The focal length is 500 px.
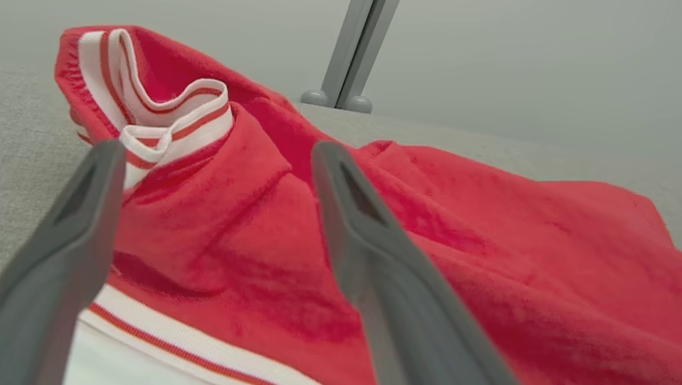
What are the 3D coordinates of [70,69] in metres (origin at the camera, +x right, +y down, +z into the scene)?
(-0.111, -0.050, 0.184)

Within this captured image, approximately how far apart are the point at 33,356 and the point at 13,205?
19.7 centimetres

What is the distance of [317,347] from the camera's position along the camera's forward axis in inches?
8.11

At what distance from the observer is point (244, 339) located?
0.649 feet

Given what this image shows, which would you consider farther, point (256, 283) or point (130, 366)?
point (256, 283)

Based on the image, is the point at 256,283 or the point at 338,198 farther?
the point at 256,283

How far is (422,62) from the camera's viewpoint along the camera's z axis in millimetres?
721

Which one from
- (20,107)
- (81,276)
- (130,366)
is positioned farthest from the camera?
(20,107)

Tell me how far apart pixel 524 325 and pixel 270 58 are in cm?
52.9

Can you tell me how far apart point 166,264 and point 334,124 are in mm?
229

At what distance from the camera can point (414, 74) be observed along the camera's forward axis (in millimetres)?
730

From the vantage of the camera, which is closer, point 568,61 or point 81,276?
point 81,276

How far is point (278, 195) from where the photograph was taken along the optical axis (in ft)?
0.71

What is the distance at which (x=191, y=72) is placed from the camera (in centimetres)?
22.3

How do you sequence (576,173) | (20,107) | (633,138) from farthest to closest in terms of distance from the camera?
1. (633,138)
2. (576,173)
3. (20,107)

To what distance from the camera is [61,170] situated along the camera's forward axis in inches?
9.68

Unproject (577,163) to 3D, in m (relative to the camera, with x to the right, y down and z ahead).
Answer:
(0.197, -0.027, 0.466)

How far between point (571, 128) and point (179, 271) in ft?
2.58

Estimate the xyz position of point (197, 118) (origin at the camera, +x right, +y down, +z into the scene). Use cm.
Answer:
(-5.6, -2.9, 18.9)

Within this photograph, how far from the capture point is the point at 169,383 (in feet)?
0.59

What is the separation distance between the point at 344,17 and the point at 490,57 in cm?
22.3

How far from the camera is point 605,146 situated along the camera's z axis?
87.6 centimetres
